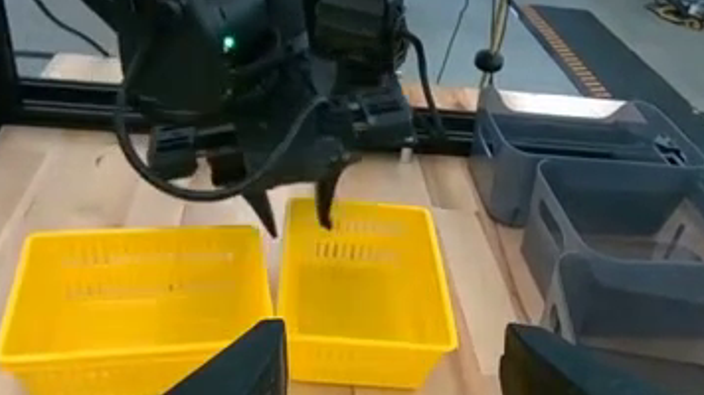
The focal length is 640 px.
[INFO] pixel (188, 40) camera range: 323 mm
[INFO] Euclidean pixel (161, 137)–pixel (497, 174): 313 mm
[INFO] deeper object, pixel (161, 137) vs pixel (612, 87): pixel (612, 87)
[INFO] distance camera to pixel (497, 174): 597 mm
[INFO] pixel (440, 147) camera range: 703 mm
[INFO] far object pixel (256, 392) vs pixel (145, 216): pixel (145, 216)
